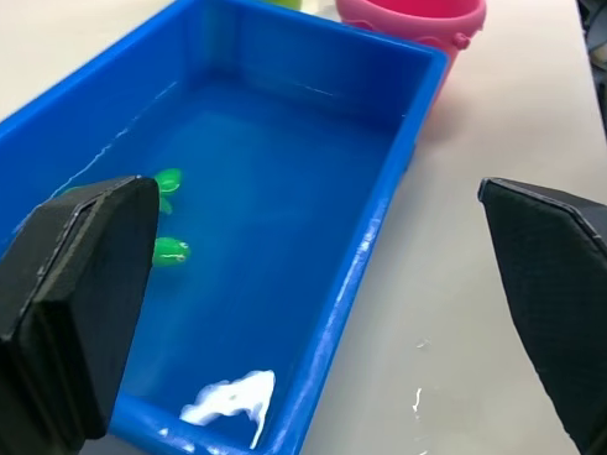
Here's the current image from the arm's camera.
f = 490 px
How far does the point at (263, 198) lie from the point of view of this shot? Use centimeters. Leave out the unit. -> 30.1
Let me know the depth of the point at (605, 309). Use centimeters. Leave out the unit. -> 6.5
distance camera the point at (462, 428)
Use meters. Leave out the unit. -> 0.230
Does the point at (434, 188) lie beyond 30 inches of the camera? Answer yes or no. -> No
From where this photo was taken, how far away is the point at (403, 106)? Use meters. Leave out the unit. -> 0.342
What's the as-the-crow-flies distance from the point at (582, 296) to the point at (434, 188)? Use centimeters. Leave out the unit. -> 27.7
